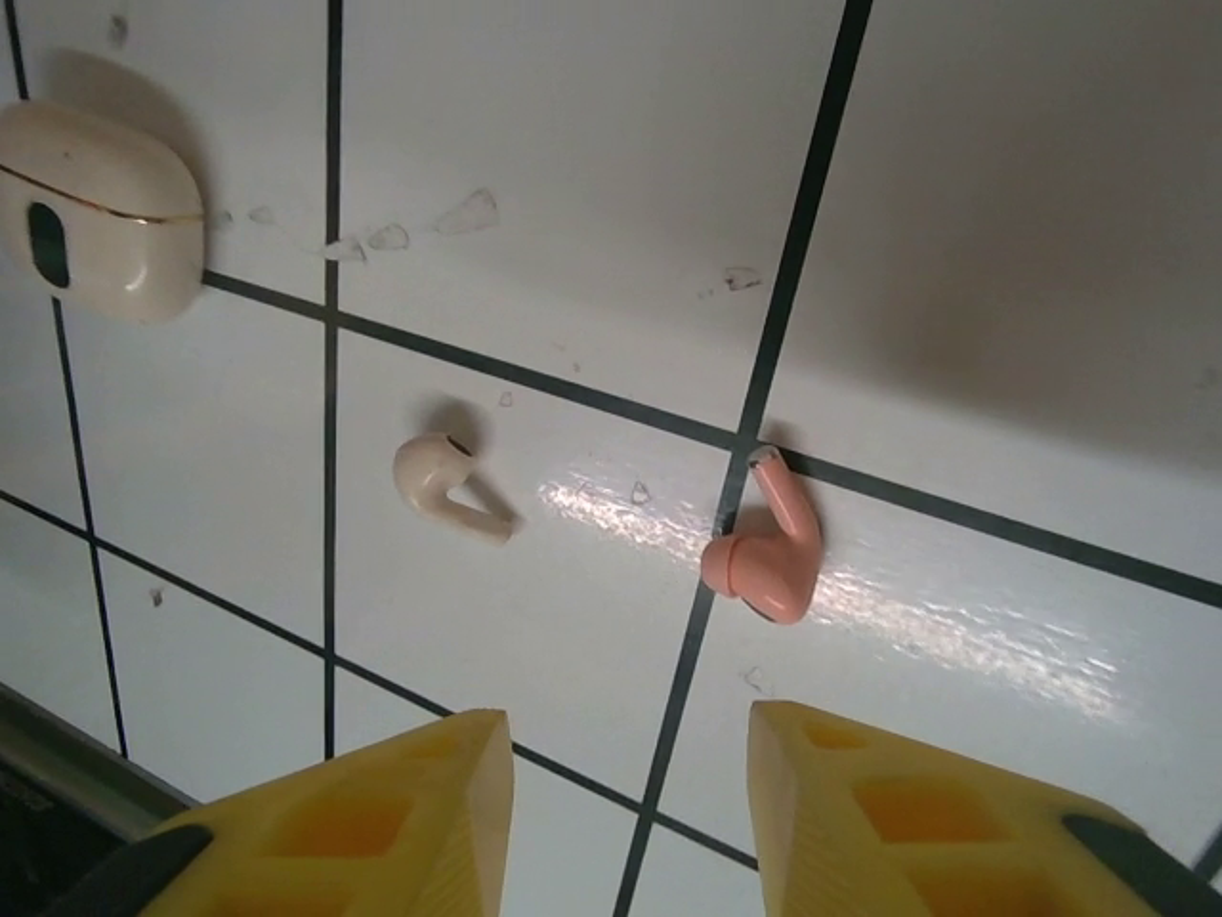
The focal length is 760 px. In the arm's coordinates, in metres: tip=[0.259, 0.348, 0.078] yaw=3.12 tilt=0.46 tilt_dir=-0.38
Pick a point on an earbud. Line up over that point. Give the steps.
Earbud: pixel (770, 558)
Going straight down, the gripper lands at: (744, 571)
Offset right in the image ≈ 0.004 m
Offset up in the image ≈ 0.002 m
Image right, in the arm's axes = (cos(yaw), sin(yaw)) = (cos(3.12), sin(3.12)) = (-1.000, 0.022)
Image up, in the arm's axes = (-sin(yaw), cos(yaw)) = (-0.022, -1.000)
Move = offset right · image right + offset up · image up = 0.004 · (-1.000, 0.022) + 0.002 · (-0.022, -1.000) = (-0.004, -0.002) m
Target = tip + move = (0.259, 0.348) + (-0.004, -0.002) = (0.255, 0.346) m
Length of the move = √((-0.004)² + (-0.002)²) = 0.004 m
Lined up before moving (within 0.02 m)? 0.004 < 0.02, so yes
